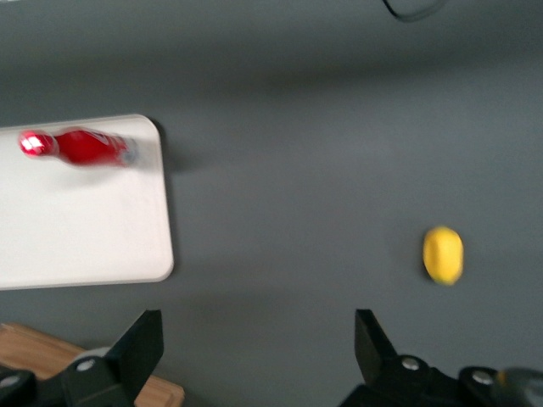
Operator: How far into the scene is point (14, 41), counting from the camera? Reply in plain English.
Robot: Roughly 52.3 centimetres.
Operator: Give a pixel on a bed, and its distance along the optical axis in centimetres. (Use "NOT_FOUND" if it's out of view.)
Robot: NOT_FOUND
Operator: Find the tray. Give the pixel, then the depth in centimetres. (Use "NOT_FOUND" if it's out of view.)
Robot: (76, 229), 54.3 centimetres
